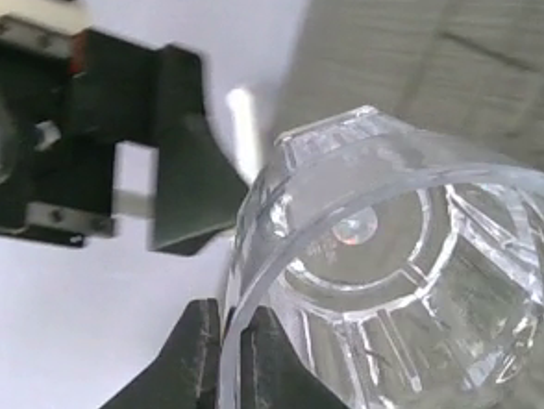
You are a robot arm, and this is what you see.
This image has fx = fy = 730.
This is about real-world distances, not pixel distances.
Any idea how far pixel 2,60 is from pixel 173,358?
About 245 mm.
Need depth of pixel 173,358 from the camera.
About 106 mm.
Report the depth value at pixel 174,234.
About 312 mm.
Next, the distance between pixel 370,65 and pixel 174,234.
About 414 mm.
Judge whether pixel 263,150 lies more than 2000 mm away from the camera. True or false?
False.
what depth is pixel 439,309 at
About 208 mm.
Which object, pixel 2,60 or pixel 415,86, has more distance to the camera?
Pixel 415,86.
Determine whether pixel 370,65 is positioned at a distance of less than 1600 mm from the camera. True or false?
True.
